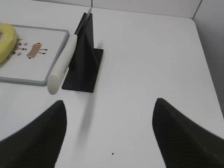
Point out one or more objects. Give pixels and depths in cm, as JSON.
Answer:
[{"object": "stand", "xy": [85, 59], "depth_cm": 41.6}]

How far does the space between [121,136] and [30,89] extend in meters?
0.243

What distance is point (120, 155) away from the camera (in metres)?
0.330

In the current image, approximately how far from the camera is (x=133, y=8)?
0.649 metres

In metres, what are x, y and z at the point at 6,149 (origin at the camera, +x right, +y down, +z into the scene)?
(-0.041, 0.028, 0.067)

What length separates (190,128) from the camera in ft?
0.268

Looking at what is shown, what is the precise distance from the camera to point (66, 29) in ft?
1.845

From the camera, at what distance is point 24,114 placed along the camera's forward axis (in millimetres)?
373

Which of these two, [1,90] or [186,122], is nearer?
[186,122]

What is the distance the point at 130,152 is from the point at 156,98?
0.143 metres

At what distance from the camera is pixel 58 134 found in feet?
0.340

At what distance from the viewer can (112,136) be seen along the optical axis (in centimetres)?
35.2

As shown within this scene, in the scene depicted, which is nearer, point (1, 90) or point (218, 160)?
point (218, 160)

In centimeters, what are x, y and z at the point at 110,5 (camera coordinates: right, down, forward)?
(-0.9, -27.3, 65.2)

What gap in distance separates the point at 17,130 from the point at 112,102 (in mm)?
204

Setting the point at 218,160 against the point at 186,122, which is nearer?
the point at 218,160

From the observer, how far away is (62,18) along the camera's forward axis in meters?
0.609

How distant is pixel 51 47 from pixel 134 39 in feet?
0.836
